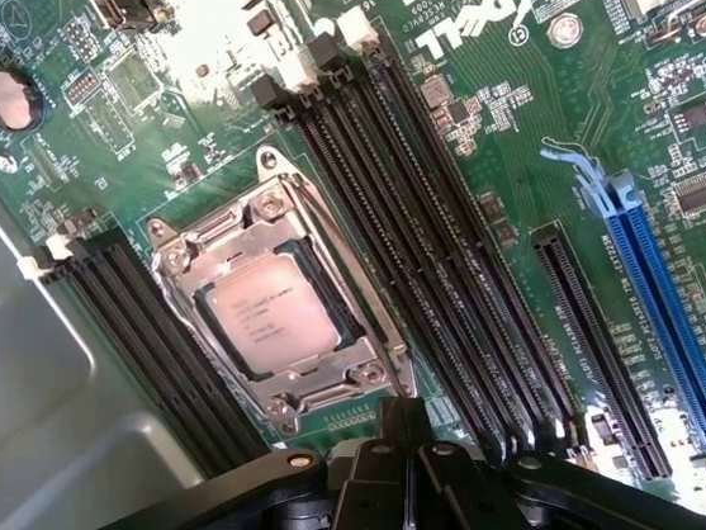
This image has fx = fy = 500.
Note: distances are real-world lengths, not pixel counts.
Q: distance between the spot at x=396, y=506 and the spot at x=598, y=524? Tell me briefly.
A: That's roughly 3.5 cm.
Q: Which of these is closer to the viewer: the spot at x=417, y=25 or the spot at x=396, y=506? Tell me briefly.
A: It's the spot at x=396, y=506.
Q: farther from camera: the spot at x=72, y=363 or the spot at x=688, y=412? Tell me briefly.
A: It would be the spot at x=72, y=363.
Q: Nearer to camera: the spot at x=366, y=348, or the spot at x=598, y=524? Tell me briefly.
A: It looks like the spot at x=598, y=524 is nearer.
